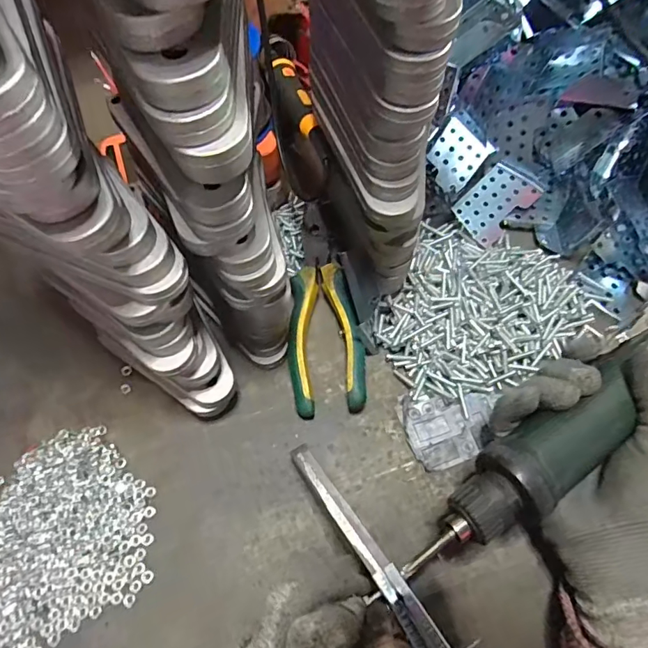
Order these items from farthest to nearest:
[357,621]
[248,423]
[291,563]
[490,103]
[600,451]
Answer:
[490,103], [248,423], [291,563], [600,451], [357,621]

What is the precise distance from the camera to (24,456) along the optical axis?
1.019 feet

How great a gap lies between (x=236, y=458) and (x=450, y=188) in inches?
10.84

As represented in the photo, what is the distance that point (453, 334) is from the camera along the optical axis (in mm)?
335

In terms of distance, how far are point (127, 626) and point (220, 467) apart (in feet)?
0.33

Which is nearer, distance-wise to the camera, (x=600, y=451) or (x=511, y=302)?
(x=600, y=451)

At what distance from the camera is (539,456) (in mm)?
236

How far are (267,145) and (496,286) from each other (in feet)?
0.66

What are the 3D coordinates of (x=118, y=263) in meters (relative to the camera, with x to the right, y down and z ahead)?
(-0.090, -0.026, 0.204)

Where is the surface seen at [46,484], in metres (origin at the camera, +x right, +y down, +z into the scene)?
(-0.178, 0.103, 0.299)

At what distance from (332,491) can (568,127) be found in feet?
1.19

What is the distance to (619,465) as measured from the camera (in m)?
0.25

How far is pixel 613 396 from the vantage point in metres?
0.25

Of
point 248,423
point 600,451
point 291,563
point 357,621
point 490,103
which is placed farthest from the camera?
point 490,103

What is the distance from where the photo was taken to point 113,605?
0.897 ft

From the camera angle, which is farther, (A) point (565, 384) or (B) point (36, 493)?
(B) point (36, 493)

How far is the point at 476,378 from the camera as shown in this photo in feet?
1.07

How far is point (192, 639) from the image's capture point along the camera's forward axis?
265 mm

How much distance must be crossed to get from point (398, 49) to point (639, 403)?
8.42 inches

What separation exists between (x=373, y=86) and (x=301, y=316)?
169 millimetres

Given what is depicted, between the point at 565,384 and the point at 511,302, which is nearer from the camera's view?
the point at 565,384

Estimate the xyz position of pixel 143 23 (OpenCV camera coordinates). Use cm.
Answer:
(-5.6, -9.3, 14.5)

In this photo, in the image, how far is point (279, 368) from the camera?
33.9 centimetres
